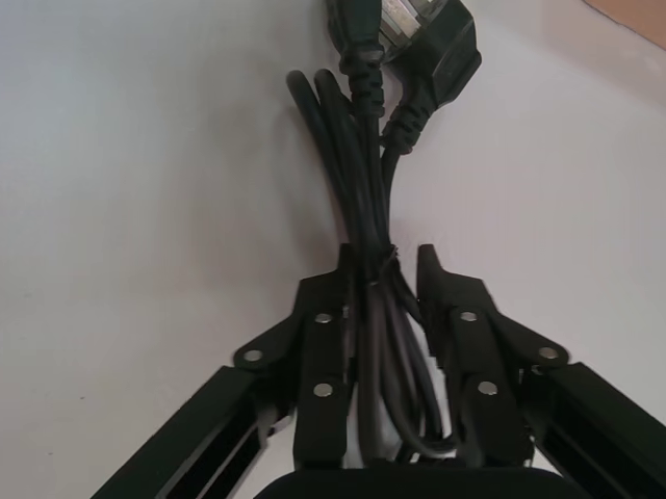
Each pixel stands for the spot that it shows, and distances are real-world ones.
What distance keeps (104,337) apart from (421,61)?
14.4cm

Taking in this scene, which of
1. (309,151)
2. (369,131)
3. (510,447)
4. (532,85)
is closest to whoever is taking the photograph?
(510,447)

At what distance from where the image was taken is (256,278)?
170 mm

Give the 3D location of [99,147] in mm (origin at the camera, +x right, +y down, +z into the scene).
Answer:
(-73, -32, 146)

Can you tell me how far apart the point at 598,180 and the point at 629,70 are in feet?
0.21

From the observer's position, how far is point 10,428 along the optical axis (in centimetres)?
14.2

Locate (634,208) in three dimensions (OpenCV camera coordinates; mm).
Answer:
(178, -24, 255)

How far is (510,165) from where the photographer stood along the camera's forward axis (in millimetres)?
217

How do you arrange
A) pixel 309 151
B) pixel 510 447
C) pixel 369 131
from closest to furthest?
pixel 510 447 → pixel 369 131 → pixel 309 151

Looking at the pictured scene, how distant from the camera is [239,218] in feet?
0.55

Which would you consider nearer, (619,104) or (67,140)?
(67,140)

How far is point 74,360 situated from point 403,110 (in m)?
0.14

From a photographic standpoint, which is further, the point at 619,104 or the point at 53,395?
the point at 619,104

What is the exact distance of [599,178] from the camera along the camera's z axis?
9.51 inches

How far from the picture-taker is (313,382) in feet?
0.29

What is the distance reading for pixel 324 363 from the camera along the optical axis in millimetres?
94

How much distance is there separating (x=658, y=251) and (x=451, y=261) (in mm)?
160

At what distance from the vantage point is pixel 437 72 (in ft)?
0.53

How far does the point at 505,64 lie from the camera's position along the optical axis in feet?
0.69

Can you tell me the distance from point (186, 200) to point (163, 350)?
0.05 meters

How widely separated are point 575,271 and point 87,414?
0.23 m

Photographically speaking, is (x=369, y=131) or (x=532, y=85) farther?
(x=532, y=85)

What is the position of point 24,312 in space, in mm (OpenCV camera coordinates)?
(-92, 19, 141)
